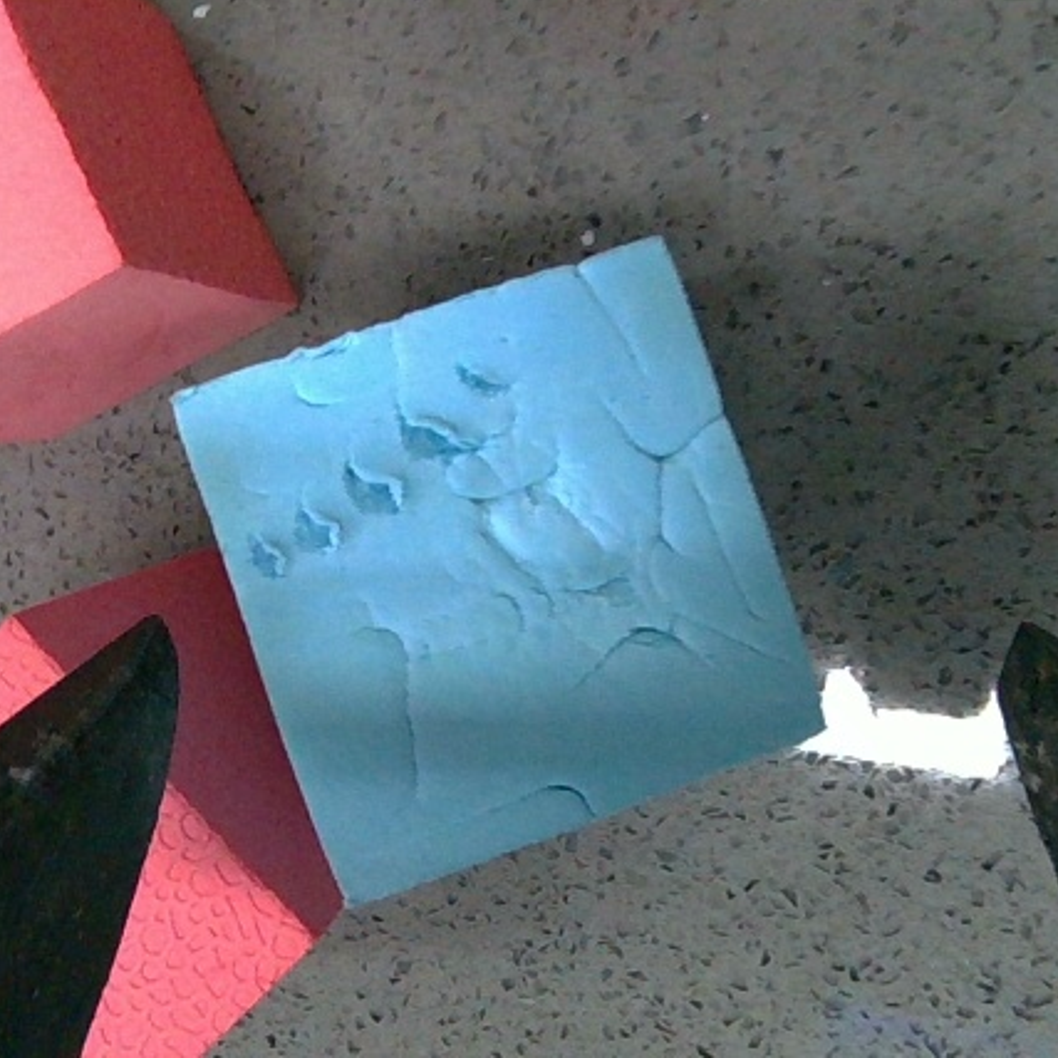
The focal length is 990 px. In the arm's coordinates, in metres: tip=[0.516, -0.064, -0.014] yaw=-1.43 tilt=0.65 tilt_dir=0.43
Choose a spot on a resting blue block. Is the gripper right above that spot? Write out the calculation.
Resting blue block: pixel (484, 514)
Going straight down, the gripper lands at: (576, 682)
Error right in the picture ≈ -0.010 m
Error up in the picture ≈ 0.018 m
Picture right, in the arm's axes = (cos(yaw), sin(yaw)) = (cos(-1.43), sin(-1.43)) = (0.140, -0.990)
Picture up, in the arm's axes = (-sin(yaw), cos(yaw)) = (0.990, 0.140)
Move = error right · picture right + error up · picture up = -0.010 · (0.140, -0.990) + 0.018 · (0.990, 0.140) = (0.016, 0.012) m
New position = tip + move = (0.516, -0.064) + (0.016, 0.012) = (0.532, -0.052) m
Distance to move = √(0.016² + 0.012²) = 0.02000 m
Lined up (within 0.02 m)? 0.02000 ≥ 0.02, so no
